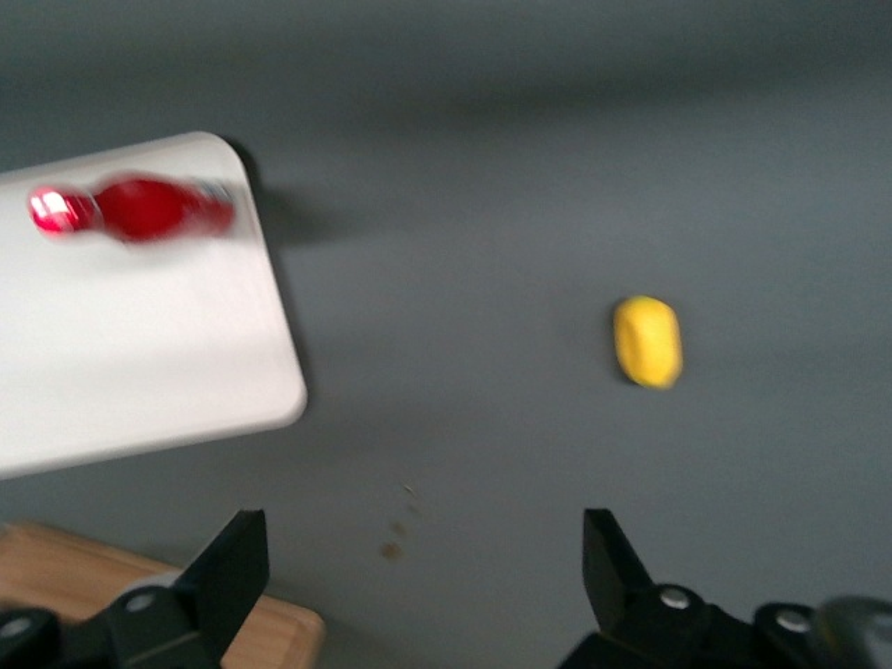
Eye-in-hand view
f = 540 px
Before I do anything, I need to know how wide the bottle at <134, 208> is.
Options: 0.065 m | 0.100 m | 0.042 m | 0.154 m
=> 0.042 m
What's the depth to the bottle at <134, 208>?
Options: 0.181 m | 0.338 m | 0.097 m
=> 0.338 m
